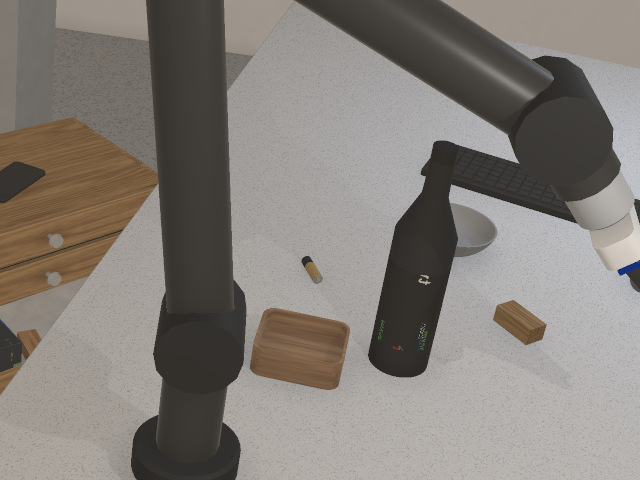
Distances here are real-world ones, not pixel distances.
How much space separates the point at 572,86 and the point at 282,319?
58.4 centimetres

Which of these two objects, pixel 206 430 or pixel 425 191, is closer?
pixel 206 430

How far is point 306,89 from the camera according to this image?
87.42 inches

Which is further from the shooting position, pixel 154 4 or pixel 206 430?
pixel 206 430

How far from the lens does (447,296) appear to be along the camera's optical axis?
166.8 cm

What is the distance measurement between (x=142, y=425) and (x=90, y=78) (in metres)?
2.747

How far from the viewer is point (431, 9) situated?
3.327 feet

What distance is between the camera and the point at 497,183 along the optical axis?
196.2cm

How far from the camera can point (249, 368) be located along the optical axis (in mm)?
1455

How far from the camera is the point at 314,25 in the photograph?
252.1 centimetres

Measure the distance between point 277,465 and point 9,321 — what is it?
1203 mm

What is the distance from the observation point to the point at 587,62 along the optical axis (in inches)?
101.65

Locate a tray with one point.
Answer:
(300, 348)

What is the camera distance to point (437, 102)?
226.3 cm

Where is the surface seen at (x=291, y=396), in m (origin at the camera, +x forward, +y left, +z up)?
(1.420, 0.034, -0.185)

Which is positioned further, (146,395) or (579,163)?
(146,395)

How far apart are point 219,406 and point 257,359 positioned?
217mm

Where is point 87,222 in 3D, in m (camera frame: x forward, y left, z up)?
(2.332, 0.451, 0.034)

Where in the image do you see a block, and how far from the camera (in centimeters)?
(519, 322), 159.3 centimeters
